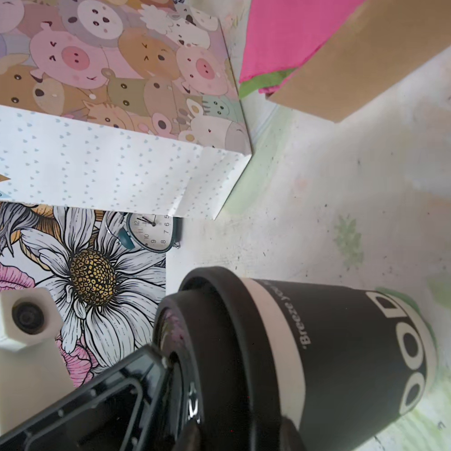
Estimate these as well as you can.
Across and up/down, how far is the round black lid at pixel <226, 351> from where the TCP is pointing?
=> You'd go 0.5 cm to the left and 1.8 cm up.
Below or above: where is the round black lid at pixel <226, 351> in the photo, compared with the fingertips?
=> In the photo, the round black lid at pixel <226, 351> is above the fingertips.
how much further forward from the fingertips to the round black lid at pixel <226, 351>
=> It's 1.3 cm.
